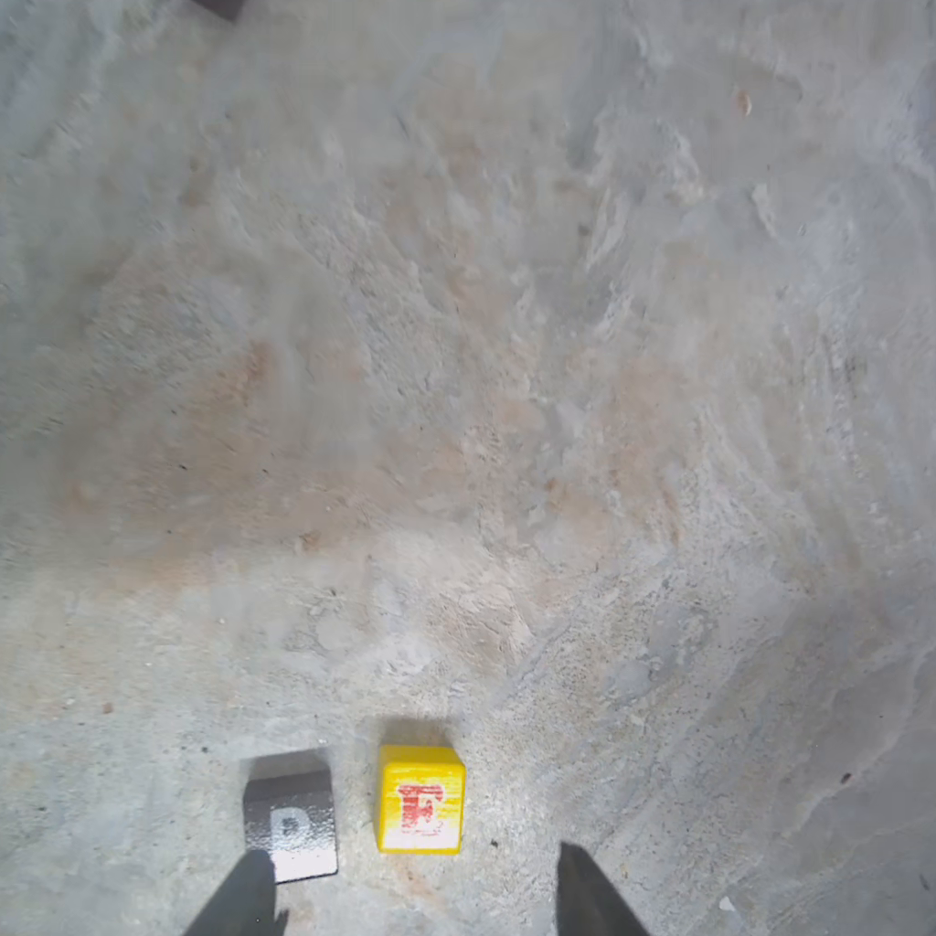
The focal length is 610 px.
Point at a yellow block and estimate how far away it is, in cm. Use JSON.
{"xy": [418, 771], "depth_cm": 20.7}
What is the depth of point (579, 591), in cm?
23.4
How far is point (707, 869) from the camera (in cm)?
24.2
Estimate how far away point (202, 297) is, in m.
0.213
